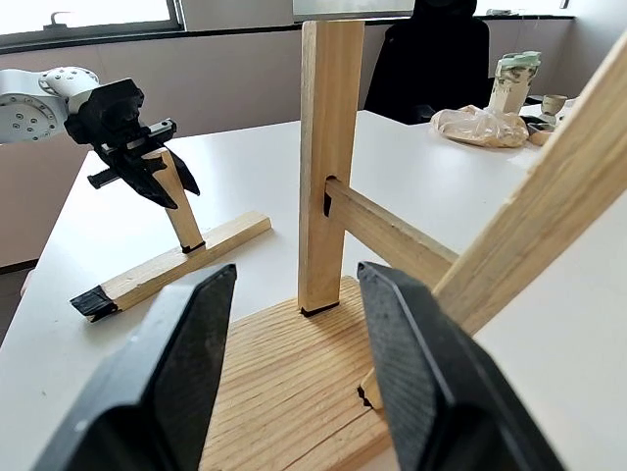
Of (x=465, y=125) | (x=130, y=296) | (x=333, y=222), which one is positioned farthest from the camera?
(x=465, y=125)

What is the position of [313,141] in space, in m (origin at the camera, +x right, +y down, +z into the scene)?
(0.004, -0.071, 0.190)

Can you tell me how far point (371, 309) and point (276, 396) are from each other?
5.54 inches

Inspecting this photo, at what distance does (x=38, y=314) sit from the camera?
30.3 cm

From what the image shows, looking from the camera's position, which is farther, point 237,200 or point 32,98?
point 237,200

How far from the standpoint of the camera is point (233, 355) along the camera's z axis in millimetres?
224

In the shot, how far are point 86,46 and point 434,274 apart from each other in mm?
1392

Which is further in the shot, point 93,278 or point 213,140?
point 213,140

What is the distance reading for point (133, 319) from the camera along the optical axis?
0.292 m

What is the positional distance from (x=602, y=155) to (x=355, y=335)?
0.182 metres

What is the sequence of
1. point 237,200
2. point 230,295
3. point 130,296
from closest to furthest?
point 230,295 → point 130,296 → point 237,200

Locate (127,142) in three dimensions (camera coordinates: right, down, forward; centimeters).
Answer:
(-18.0, -11.0, 29.8)

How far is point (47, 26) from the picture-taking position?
1.025 m

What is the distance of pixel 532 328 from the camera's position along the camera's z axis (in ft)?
0.866

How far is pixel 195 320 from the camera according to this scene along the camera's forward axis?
0.230 ft

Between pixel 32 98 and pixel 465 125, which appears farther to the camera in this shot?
pixel 465 125

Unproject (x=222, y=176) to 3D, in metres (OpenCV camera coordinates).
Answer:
(-0.156, -0.140, 0.544)

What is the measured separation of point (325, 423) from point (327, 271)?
107 mm

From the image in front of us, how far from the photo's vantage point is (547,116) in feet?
2.436

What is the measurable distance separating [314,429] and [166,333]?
0.156m

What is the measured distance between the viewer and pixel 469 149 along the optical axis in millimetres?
600

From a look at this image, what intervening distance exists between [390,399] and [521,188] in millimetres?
85

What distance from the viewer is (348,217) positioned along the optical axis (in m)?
0.191
